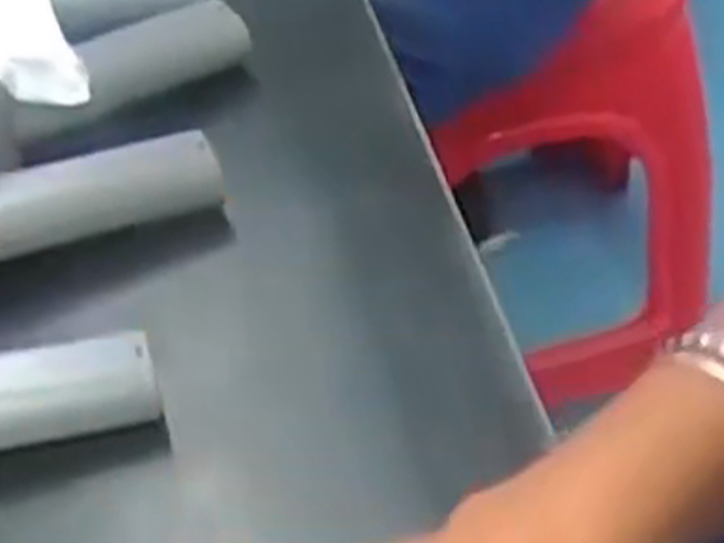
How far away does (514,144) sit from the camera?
40.99 inches

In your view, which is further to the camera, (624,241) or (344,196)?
(624,241)

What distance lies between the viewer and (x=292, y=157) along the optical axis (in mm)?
538

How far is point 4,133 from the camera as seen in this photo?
0.490 m

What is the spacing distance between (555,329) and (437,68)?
2.347 feet

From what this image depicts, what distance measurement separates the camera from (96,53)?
0.518 m

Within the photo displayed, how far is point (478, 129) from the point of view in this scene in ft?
3.222

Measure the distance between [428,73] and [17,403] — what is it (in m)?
0.527

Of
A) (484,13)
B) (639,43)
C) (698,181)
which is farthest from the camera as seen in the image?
(698,181)

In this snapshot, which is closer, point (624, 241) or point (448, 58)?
point (448, 58)

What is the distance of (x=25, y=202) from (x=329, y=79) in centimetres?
14.9

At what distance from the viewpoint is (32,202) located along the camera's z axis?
473 millimetres

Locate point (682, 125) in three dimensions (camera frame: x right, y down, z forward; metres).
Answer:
(0.275, -0.125, 1.119)

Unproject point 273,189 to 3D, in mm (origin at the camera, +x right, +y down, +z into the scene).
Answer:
(-35, -33, 528)

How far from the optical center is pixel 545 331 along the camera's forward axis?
1.550m

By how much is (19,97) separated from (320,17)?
5.46 inches

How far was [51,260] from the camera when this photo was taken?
48.1cm

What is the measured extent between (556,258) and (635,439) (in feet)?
3.773

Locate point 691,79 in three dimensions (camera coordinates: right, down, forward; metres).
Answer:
(0.277, -0.162, 1.095)

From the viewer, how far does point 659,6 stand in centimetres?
100.8

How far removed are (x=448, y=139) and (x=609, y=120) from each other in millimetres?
159

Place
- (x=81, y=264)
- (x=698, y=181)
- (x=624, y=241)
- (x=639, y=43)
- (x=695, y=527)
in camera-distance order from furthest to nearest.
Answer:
(x=624, y=241), (x=698, y=181), (x=639, y=43), (x=81, y=264), (x=695, y=527)

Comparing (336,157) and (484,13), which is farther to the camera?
(484,13)
